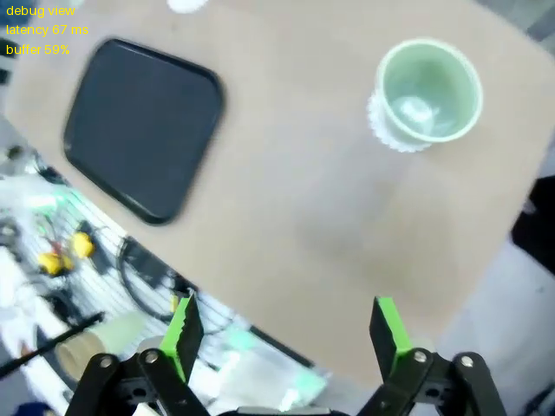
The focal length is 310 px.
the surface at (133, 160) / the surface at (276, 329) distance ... 366 millimetres.
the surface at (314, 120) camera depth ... 402 millimetres.
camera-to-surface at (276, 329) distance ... 464 millimetres.
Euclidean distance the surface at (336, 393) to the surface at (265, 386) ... 1006 millimetres.
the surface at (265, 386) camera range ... 576 millimetres.
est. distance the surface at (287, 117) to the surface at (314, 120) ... 37 millimetres.
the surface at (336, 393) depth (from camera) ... 1370 millimetres.
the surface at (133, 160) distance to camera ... 494 millimetres.
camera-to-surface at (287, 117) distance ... 412 millimetres.
